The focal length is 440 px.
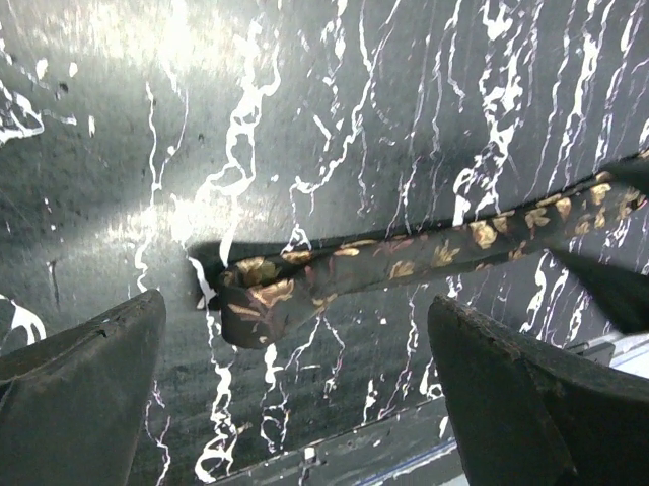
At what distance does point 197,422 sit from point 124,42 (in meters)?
0.219

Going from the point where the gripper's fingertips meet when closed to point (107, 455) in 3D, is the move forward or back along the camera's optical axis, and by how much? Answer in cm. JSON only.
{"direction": "back", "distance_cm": 4.7}

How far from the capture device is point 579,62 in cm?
38.1

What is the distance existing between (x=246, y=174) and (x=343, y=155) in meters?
0.065

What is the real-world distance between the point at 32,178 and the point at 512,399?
7.84 inches

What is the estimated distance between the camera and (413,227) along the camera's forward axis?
12.90 inches

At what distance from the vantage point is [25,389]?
0.071 m

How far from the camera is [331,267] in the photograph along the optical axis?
0.270m

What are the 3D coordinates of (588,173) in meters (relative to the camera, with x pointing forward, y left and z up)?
(0.445, -0.261, 0.069)

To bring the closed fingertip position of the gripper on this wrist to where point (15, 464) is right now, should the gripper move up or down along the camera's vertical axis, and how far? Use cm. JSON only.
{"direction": "down", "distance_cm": 1.7}

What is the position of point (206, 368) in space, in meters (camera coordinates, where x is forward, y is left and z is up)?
(0.263, 0.072, -0.076)

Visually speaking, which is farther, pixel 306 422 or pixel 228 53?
pixel 306 422

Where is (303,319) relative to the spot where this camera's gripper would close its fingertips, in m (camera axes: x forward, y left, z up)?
(0.096, 0.002, -0.024)

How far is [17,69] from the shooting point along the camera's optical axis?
0.169 meters

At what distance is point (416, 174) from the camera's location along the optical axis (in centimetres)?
31.3

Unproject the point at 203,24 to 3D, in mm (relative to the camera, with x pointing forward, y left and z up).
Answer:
(204, 57, 103)

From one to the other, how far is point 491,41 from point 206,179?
227mm

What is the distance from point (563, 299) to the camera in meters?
0.501

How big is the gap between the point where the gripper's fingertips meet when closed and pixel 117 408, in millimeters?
64

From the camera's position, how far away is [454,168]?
1.094 feet

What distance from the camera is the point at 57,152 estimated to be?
18.6cm

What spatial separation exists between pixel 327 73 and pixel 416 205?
4.70 inches

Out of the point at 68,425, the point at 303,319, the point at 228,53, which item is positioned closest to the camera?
the point at 68,425

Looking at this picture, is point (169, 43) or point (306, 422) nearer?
point (169, 43)

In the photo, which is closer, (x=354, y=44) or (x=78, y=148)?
(x=78, y=148)

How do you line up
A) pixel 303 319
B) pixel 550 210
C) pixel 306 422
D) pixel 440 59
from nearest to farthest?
pixel 303 319 < pixel 440 59 < pixel 306 422 < pixel 550 210

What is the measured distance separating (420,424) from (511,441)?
0.357 meters
